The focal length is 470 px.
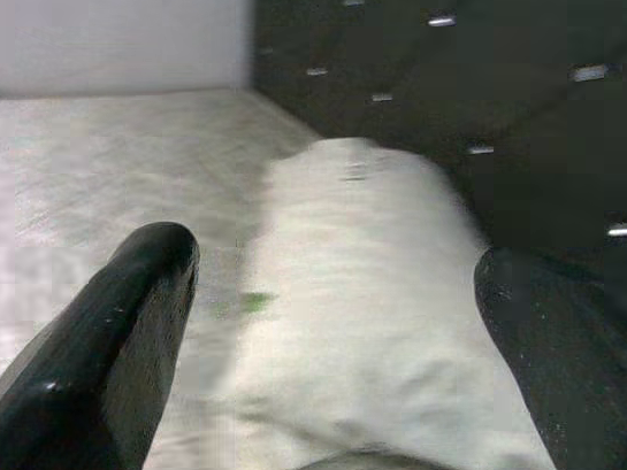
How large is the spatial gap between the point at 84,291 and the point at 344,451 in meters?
0.435

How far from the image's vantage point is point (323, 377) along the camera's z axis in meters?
0.449

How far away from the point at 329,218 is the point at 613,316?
1.771 ft

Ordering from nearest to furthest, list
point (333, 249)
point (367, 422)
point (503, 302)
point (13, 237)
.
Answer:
point (503, 302)
point (367, 422)
point (333, 249)
point (13, 237)

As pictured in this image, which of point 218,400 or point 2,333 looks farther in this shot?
point 2,333

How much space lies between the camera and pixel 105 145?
107.9 centimetres

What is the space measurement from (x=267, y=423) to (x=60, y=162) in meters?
0.797

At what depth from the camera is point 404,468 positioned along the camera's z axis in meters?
0.490

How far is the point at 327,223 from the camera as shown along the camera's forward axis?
0.596 metres

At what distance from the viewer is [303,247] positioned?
56.7 cm

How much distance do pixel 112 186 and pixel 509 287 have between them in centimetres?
95.5

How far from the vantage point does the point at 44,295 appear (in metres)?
0.651

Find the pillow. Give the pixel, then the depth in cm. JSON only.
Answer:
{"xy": [368, 332], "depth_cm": 46.8}

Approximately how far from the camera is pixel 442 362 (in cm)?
45.2

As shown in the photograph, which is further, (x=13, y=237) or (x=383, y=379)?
(x=13, y=237)

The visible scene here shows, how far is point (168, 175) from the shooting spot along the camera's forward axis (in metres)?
1.000

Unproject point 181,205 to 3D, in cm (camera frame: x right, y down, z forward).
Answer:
(-25.6, -5.7, 90.5)

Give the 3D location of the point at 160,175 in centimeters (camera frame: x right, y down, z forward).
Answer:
(-32.7, -12.7, 99.6)
